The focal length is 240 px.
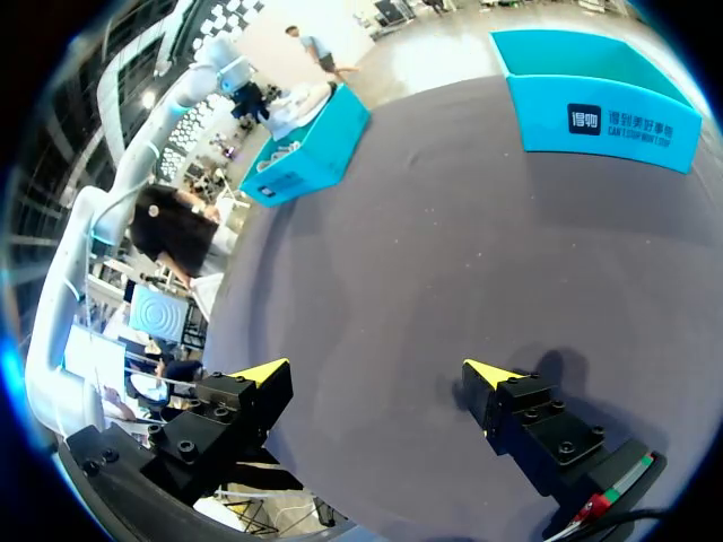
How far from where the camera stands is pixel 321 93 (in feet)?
1.61

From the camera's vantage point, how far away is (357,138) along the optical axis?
1.877 ft

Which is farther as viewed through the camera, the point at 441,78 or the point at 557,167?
the point at 441,78

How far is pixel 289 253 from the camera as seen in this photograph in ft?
1.82

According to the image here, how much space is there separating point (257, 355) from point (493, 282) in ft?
1.72

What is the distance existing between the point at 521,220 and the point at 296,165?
482 millimetres

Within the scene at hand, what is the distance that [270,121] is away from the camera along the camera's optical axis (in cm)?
54.6

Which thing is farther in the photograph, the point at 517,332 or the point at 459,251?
the point at 459,251

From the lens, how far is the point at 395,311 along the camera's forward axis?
13.19 inches

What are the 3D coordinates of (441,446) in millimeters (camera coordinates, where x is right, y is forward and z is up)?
(78, 229, -207)

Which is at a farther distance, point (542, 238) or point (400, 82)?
point (400, 82)

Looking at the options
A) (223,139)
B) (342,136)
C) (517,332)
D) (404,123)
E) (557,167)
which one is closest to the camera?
(517,332)

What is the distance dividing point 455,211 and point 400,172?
0.536ft

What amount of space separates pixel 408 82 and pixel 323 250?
302.8cm

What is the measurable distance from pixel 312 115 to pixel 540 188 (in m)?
0.58

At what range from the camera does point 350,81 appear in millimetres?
3403

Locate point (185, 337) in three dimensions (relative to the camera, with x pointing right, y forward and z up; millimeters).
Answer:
(-2898, 2648, -901)

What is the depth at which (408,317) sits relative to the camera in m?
0.32

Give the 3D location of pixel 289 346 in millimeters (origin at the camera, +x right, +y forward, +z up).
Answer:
(-175, 439, -137)

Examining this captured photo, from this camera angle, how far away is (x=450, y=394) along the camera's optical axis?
9.89 inches

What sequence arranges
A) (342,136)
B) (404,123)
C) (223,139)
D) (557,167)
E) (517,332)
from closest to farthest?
(517,332), (557,167), (404,123), (342,136), (223,139)

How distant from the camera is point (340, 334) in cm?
37.6

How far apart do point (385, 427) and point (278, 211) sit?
670 millimetres
